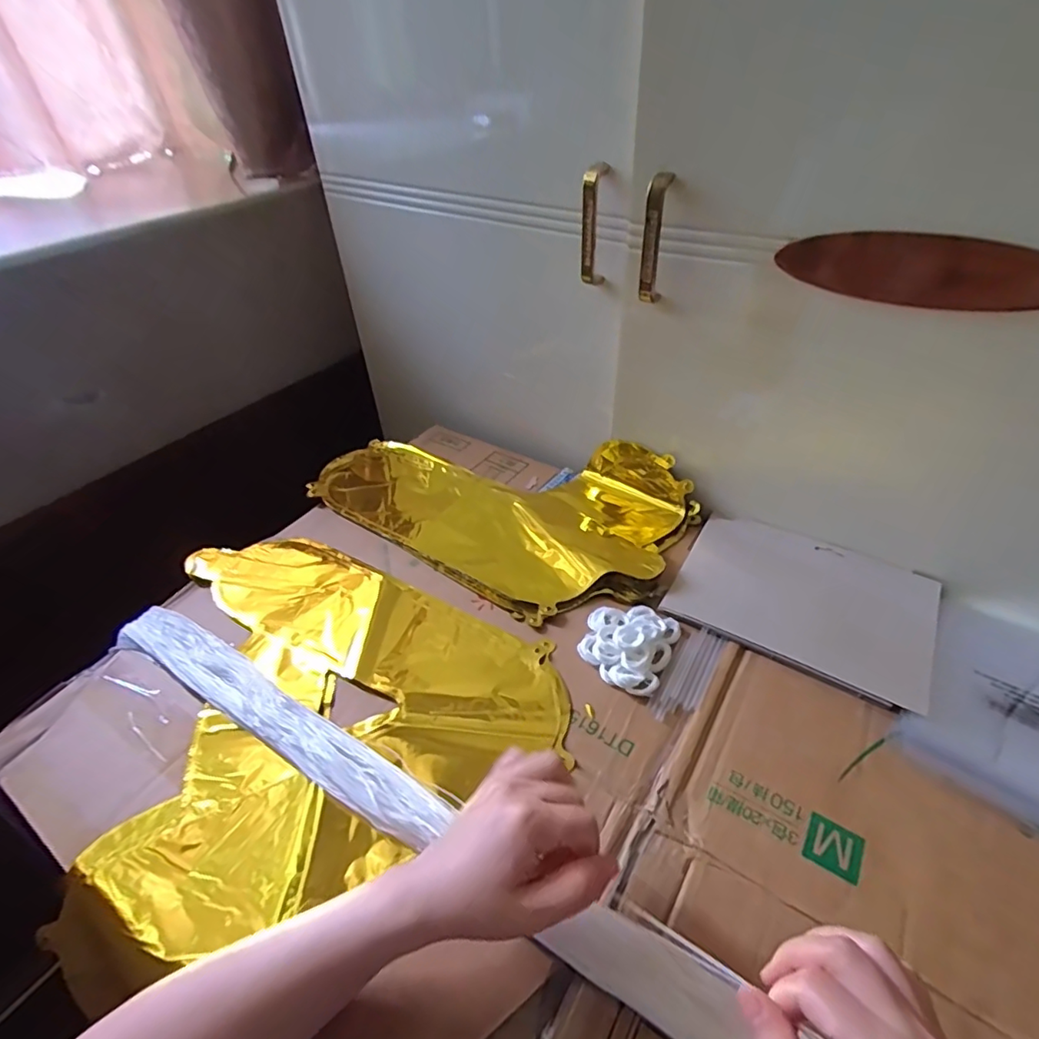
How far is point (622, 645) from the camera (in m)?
0.472
